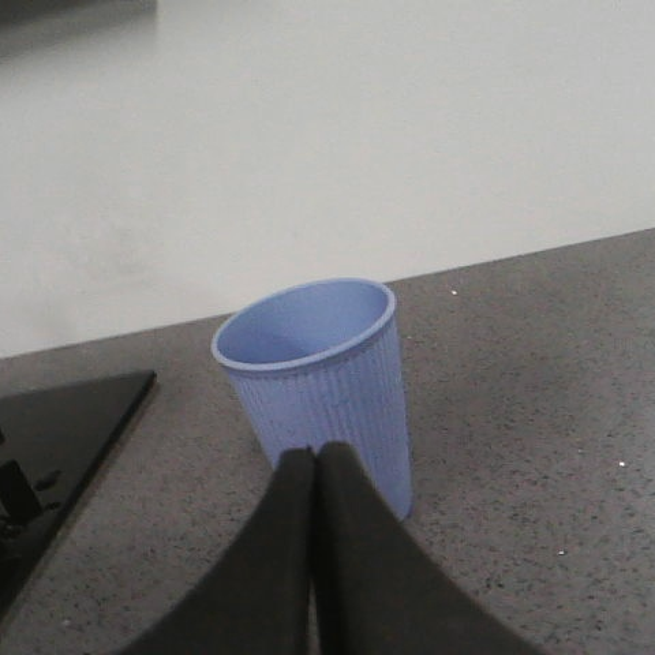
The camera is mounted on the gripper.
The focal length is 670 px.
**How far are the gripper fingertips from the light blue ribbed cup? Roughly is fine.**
0.14 metres

